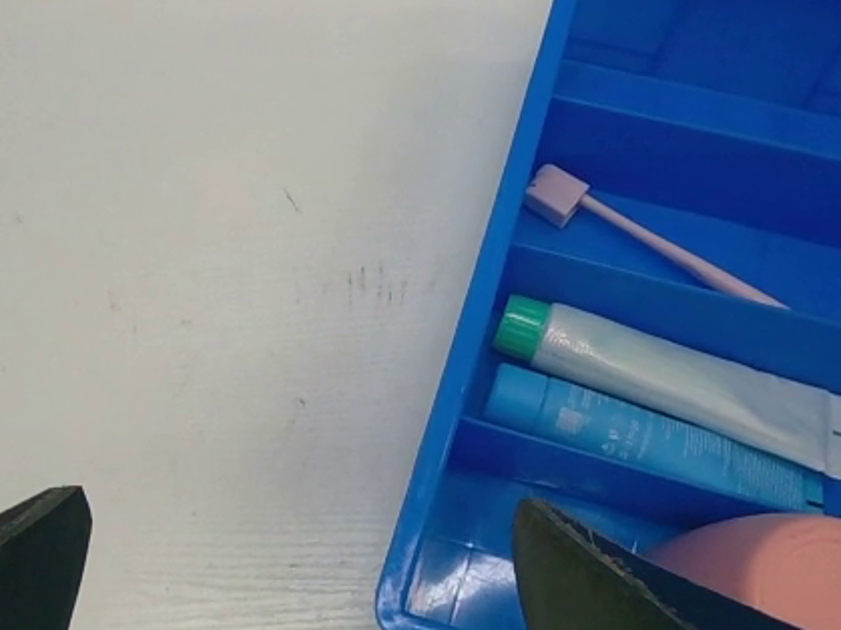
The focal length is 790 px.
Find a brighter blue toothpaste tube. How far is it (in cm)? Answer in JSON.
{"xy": [538, 404], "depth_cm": 33.9}
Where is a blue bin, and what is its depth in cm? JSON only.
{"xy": [761, 97], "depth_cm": 41.1}
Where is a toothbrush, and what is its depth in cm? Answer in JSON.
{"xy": [556, 193], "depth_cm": 38.8}
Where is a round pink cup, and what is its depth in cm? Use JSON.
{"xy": [815, 572], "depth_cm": 23.5}
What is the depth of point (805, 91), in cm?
40.0
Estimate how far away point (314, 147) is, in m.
0.429
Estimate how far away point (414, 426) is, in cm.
37.5
